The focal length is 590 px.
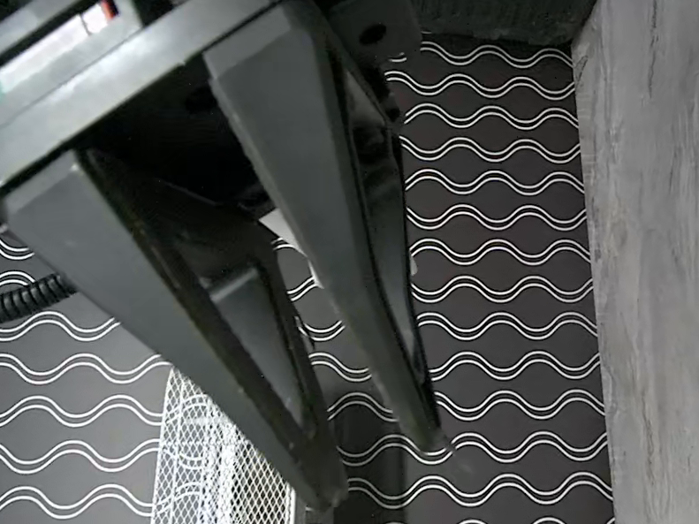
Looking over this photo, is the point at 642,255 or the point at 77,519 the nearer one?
the point at 642,255

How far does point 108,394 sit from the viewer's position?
66.7 centimetres

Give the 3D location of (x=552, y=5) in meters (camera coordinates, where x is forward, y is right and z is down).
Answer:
(0.677, 0.239, -0.276)

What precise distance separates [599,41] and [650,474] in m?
0.445

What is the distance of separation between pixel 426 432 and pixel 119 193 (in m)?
0.073

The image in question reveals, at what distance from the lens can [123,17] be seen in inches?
4.58

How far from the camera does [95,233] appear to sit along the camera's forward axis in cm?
11.9

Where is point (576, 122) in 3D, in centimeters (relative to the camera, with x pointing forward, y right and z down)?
(74.2, 29.7, -16.9)

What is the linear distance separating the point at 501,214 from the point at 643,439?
30.8cm

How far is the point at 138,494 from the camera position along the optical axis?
632 mm

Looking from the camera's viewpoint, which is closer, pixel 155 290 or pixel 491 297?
pixel 155 290

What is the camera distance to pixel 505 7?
70.1cm

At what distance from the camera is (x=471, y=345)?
0.658 meters

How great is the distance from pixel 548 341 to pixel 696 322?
25.2cm

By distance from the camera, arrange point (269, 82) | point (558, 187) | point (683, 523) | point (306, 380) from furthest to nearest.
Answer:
point (558, 187)
point (683, 523)
point (306, 380)
point (269, 82)

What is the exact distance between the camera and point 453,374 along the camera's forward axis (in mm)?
650

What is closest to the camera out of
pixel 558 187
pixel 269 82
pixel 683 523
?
pixel 269 82

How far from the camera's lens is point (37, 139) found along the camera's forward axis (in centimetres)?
11.9

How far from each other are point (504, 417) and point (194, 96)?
0.578 meters

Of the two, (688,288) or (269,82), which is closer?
(269,82)

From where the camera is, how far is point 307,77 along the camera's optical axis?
0.107 metres

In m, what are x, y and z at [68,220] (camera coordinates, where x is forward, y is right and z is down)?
(0.120, -0.049, -0.006)

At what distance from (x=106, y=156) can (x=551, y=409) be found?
595mm
